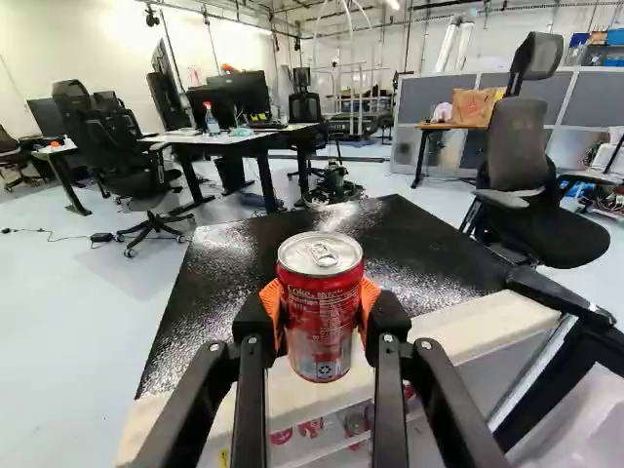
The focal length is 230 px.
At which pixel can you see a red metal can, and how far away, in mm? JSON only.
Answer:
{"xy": [323, 342], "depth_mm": 157}

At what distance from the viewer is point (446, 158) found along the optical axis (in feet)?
10.20

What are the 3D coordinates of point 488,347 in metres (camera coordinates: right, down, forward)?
(0.166, 0.102, 0.230)

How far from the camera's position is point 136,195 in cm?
170.6

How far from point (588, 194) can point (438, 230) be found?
9.587 ft

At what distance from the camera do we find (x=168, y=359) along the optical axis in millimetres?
223

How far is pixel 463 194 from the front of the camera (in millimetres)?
2701

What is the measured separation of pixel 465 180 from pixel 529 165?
216.0 cm

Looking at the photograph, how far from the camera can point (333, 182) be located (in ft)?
7.80

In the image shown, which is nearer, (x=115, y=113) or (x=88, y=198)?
(x=115, y=113)

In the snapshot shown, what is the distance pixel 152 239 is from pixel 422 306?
2427 millimetres

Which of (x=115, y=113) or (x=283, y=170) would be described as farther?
(x=283, y=170)

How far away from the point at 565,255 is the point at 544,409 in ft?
3.14

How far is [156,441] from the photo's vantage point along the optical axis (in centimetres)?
8.0

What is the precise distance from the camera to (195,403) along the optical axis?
0.311 ft

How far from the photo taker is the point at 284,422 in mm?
182

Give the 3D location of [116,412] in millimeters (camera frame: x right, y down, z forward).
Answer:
(-816, 664, 886)

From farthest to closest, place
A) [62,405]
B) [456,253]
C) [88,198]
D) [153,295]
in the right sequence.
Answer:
[88,198], [153,295], [62,405], [456,253]
